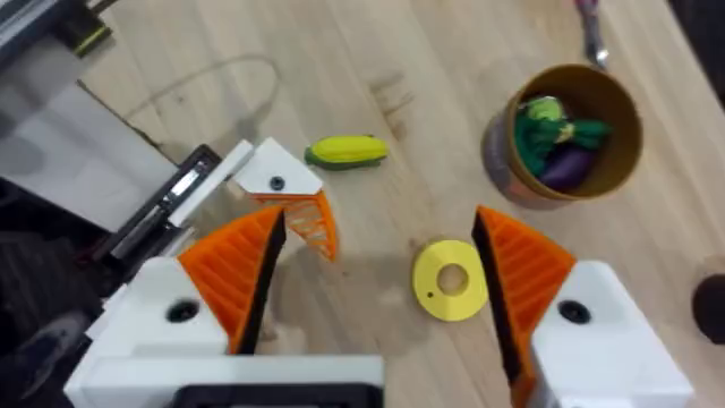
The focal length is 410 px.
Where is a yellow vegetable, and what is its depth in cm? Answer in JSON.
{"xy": [348, 150], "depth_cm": 44.6}
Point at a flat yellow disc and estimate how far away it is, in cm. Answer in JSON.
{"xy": [450, 278], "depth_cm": 47.1}
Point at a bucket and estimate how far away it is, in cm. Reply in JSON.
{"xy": [572, 136], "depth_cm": 43.3}
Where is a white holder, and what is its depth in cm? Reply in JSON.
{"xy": [274, 179], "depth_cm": 29.2}
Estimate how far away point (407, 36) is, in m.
0.50
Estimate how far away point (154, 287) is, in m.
0.12
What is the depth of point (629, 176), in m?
0.40
